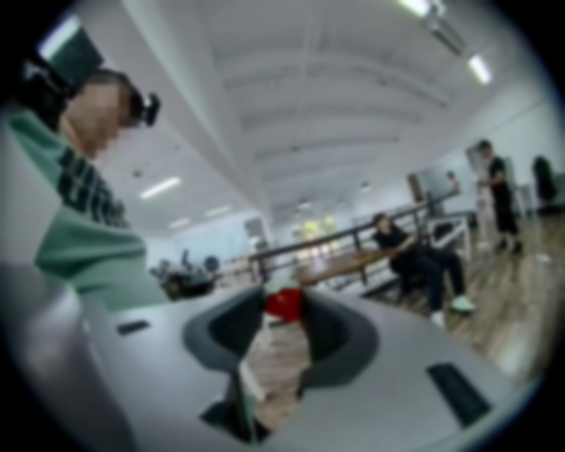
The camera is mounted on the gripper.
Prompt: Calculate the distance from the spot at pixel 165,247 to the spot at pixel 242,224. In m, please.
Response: Approximately 4.18 m.

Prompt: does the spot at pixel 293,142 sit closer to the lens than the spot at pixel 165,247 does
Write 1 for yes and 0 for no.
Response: 1

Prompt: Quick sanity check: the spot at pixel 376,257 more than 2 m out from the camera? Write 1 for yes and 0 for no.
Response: 0

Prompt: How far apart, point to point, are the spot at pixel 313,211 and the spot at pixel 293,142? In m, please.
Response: Approximately 5.06 m.

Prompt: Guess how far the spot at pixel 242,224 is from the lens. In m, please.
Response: Approximately 6.57 m.

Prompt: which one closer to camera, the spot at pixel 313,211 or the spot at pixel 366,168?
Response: The spot at pixel 366,168.

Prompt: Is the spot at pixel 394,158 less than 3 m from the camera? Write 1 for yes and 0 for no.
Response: 0

